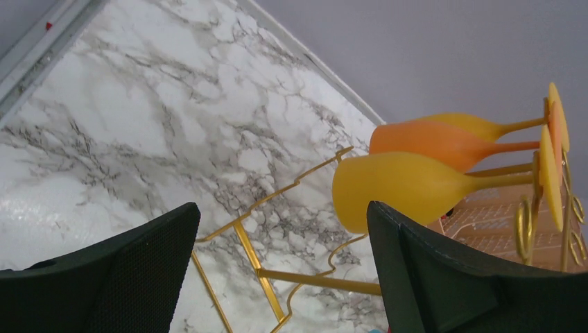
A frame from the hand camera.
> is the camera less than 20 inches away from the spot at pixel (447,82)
nope
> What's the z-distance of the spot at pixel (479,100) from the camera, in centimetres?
62.8 centimetres
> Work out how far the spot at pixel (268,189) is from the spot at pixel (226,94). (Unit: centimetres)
16.1 centimetres
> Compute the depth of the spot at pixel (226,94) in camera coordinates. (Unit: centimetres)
46.1 centimetres
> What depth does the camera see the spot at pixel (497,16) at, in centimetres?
47.1 centimetres
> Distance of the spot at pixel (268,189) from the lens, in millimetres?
474 millimetres
